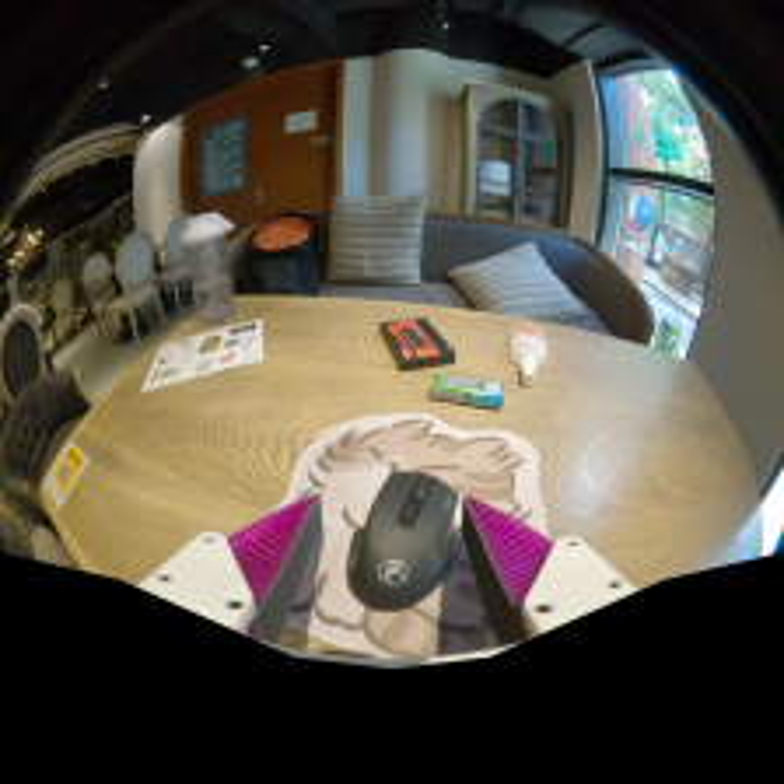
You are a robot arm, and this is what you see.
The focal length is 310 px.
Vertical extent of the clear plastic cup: 8 in
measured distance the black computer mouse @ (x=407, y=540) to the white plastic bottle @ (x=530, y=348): 14 in
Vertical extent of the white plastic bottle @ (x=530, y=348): 1 in
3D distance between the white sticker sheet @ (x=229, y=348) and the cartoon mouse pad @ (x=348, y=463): 13 in
